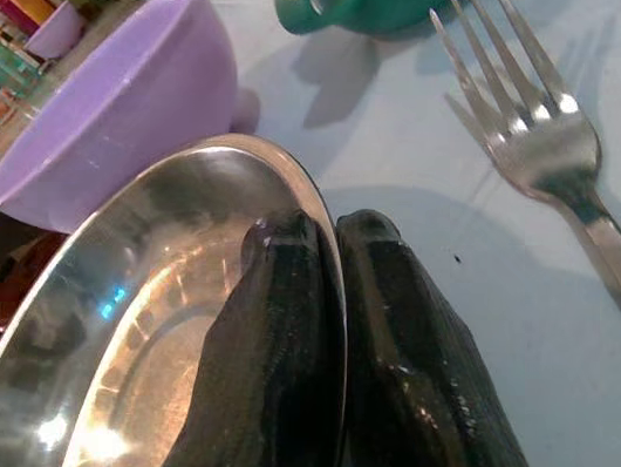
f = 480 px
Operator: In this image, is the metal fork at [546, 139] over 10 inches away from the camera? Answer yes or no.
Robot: No
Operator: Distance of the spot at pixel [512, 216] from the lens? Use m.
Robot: That's 0.109 metres.
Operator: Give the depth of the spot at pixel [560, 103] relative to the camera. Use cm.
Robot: Roughly 11.3 centimetres from the viewpoint.
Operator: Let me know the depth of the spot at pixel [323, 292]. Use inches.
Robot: It's 3.0 inches away.
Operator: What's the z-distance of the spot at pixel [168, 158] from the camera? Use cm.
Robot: Close to 16.6 centimetres.
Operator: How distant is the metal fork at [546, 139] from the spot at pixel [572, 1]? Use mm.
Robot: 51 millimetres
